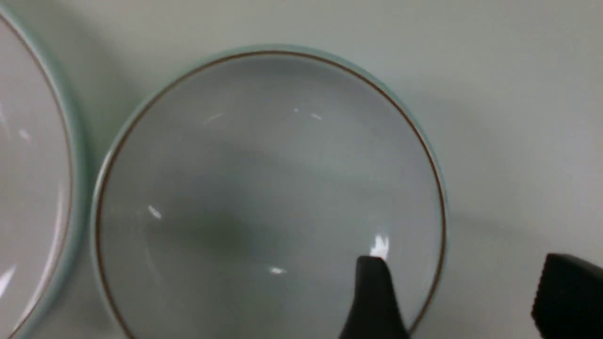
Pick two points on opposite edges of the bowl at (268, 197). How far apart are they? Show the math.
Real size ≈ 15.6 cm
Opposite edges: (95, 192), (444, 192)
Size in pixels = 444 − 95 = 349 px
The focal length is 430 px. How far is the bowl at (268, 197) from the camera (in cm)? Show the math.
Depth = focal length × real size / size in pixels = 430 × 15.6 / 349 = 19.2 cm
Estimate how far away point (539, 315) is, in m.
0.112
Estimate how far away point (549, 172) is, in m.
0.208
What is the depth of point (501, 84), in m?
0.205
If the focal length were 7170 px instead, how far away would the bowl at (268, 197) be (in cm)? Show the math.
Depth = focal length × real size / size in pixels = 7170 × 15.6 / 349 = 320.5 cm
